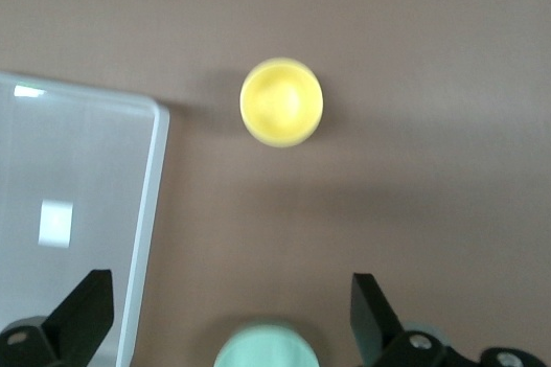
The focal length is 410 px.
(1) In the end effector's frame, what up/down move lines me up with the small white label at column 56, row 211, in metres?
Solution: Down 0.043 metres.
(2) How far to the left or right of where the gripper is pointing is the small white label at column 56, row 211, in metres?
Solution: Left 0.221 metres.
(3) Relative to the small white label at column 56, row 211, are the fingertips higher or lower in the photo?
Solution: Lower.
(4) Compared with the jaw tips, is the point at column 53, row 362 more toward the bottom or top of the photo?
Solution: Bottom.
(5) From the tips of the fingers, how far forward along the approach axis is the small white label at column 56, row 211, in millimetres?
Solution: 294 millimetres.
